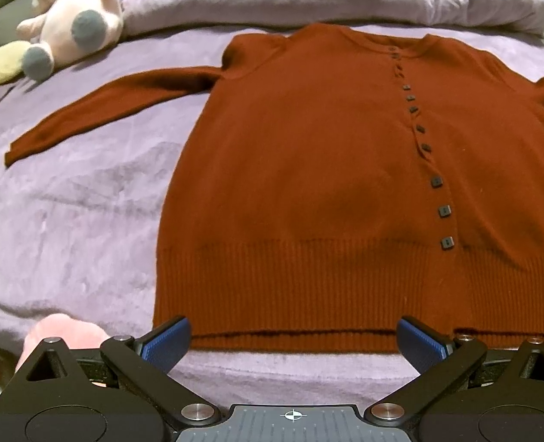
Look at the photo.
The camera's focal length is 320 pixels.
depth from camera for pixel (438,173)
Close to 25.0 cm.

what depth is pixel (155,320) at
Approximately 20.3 cm.

What depth would a depth sensor at the camera report for pixel (331,2)?
Maybe 49.1 cm.

